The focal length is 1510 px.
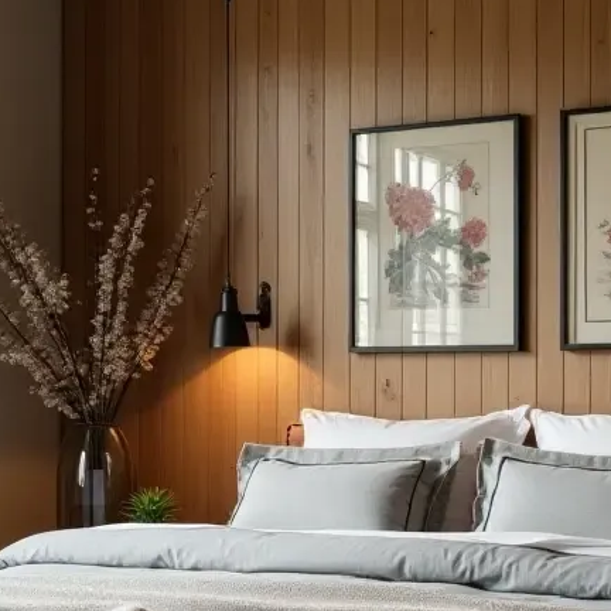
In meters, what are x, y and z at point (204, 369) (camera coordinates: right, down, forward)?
(-0.35, 0.22, 5.21)

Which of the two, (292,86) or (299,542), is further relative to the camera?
(292,86)

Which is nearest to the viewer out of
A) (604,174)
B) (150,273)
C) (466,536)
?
(466,536)

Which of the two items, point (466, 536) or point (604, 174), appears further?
point (604, 174)

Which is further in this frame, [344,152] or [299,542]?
[344,152]

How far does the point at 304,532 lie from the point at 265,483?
1.74 ft

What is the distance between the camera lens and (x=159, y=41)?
538cm

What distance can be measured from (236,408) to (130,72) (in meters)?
1.27

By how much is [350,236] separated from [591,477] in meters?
1.44

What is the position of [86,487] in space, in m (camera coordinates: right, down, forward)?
(-0.70, 0.59, 4.91)

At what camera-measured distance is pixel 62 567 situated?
148 inches

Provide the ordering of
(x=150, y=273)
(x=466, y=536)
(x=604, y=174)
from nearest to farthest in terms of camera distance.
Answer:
(x=466, y=536), (x=604, y=174), (x=150, y=273)

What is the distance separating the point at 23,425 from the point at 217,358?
2.51 ft

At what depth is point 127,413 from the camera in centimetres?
537

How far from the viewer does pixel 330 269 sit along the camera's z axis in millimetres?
4971

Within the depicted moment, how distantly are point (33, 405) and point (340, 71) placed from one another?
1.62m

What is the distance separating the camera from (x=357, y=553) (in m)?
3.45

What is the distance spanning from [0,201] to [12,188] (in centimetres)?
8

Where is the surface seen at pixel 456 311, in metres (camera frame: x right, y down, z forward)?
(0.47, 0.02, 4.71)

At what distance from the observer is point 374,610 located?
2860mm

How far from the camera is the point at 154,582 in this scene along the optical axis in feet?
11.0

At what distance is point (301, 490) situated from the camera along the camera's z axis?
4.16m

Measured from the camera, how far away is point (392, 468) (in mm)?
4122
